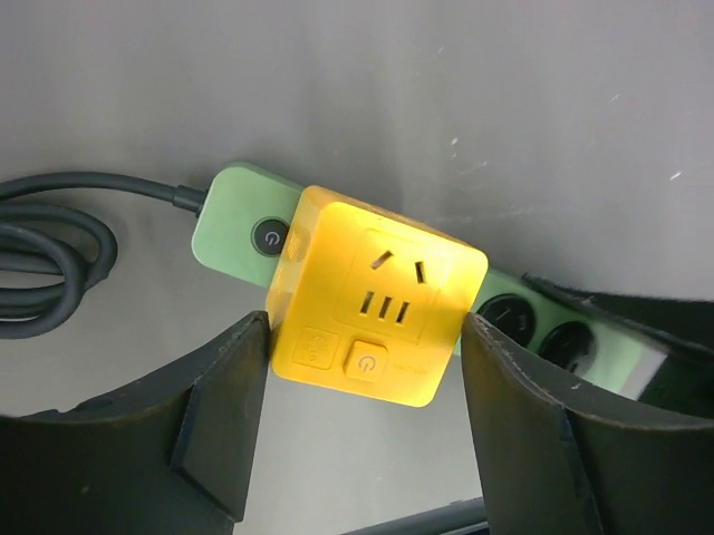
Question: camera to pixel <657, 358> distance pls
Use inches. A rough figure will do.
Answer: Its depth is about 11 inches.

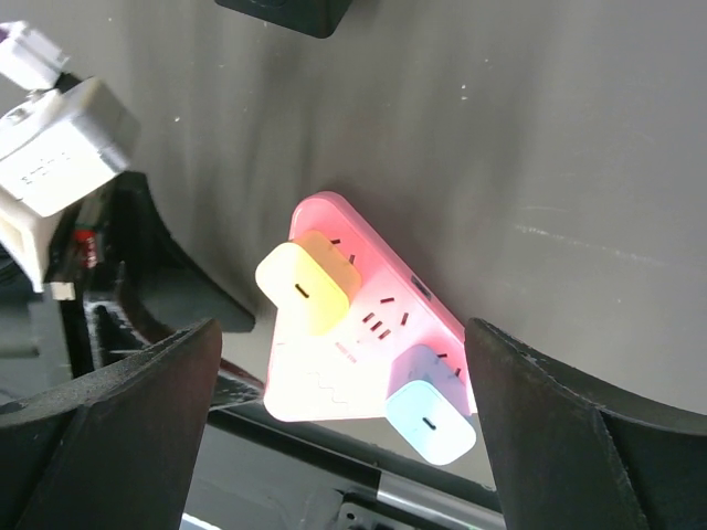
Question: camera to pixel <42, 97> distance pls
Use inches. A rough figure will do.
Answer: Its depth is about 6 inches.

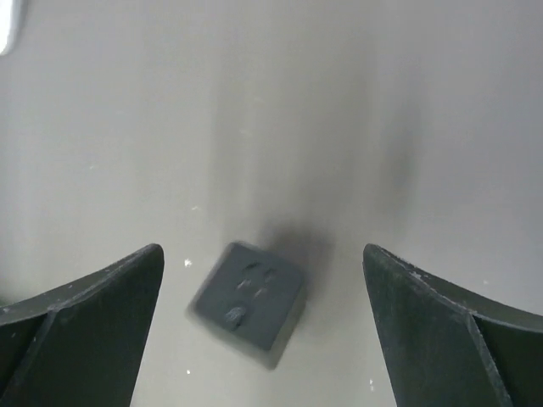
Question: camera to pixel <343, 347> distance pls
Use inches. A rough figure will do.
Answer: Its depth is about 10 inches.

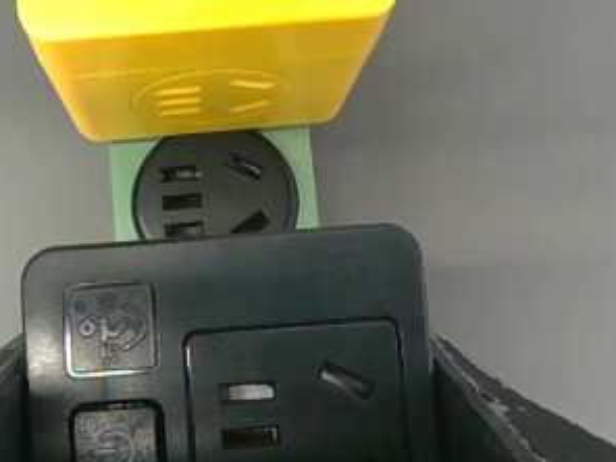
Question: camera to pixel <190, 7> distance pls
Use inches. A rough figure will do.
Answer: Its depth is about 5 inches.

